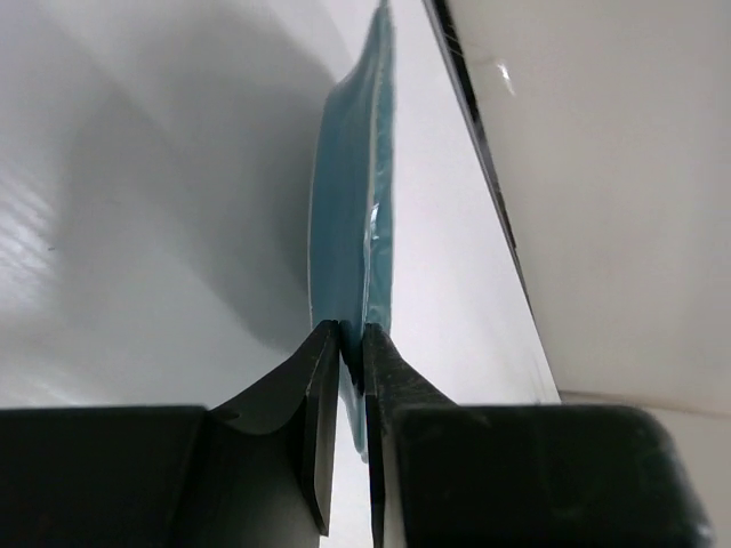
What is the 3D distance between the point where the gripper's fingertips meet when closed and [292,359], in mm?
44

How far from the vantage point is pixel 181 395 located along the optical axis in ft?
0.624

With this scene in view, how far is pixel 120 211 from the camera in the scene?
0.536 feet

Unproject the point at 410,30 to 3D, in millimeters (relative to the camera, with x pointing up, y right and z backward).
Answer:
(197, 33, -349)

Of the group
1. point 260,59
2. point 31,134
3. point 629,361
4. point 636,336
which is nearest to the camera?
point 31,134

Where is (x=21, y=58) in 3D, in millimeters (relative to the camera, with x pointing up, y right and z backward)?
(70, -110, -140)

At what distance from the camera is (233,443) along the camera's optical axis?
4.2 centimetres

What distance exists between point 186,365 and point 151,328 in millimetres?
24

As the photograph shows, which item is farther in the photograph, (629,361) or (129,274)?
(629,361)

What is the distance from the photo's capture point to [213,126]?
0.630 ft

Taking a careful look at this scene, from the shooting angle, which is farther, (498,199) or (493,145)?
(498,199)

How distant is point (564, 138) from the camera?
18.65 inches

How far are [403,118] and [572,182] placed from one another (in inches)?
10.78

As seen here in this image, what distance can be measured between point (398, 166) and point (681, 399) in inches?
33.87

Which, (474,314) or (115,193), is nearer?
(115,193)

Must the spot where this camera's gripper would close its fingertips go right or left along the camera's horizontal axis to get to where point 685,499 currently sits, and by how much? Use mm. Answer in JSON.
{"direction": "right", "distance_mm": 28}

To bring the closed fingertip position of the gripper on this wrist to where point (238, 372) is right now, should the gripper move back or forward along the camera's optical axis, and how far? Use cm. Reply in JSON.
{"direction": "forward", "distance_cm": 6.3}

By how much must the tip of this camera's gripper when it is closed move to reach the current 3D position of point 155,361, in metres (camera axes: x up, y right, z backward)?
(-0.016, -0.080, -0.030)

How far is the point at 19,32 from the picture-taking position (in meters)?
0.139

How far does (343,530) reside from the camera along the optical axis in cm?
29.5

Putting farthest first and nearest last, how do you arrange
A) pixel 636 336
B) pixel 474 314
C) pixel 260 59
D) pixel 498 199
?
pixel 636 336 → pixel 498 199 → pixel 474 314 → pixel 260 59

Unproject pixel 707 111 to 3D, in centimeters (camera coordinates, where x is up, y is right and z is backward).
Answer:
(15.4, 30.7, -40.1)

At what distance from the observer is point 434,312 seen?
0.402m

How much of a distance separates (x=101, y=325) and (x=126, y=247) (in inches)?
1.19

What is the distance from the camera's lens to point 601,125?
446mm

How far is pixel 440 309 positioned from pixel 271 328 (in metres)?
0.218

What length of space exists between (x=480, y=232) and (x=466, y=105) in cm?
13.4
